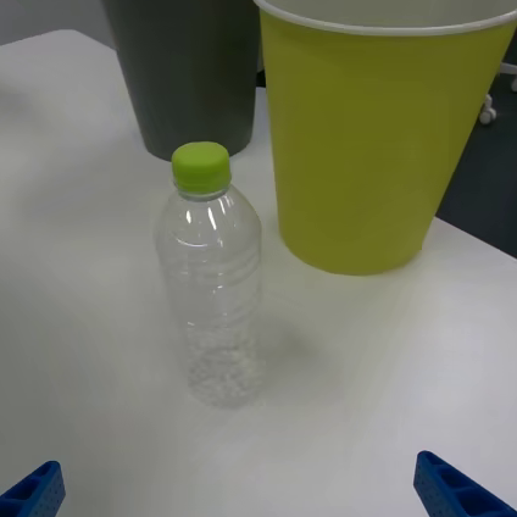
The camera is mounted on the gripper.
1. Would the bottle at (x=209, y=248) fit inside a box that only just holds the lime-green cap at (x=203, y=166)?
No
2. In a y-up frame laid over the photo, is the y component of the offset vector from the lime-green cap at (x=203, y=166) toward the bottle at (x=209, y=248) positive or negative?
Negative
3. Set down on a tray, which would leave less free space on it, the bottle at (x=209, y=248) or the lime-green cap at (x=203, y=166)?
The bottle
